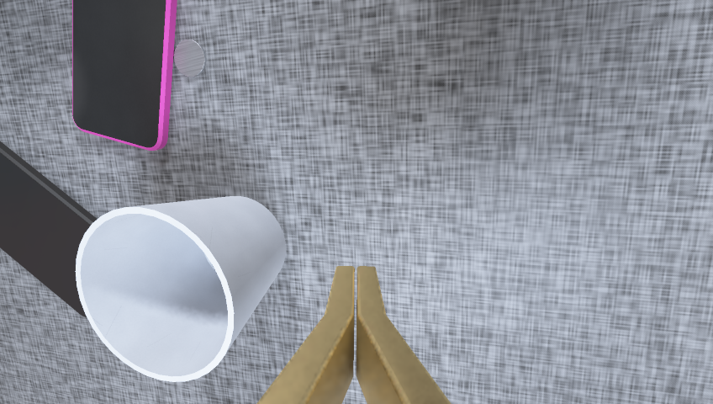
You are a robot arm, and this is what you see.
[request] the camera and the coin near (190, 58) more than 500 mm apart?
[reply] no
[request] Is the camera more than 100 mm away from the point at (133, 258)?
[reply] yes
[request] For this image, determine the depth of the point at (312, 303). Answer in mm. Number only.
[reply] 266
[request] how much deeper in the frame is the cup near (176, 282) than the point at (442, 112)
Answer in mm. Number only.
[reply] 36
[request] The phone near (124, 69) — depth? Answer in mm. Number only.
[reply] 254
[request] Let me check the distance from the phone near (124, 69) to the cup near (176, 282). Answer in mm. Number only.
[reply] 131
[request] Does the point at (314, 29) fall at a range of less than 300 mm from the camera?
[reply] yes
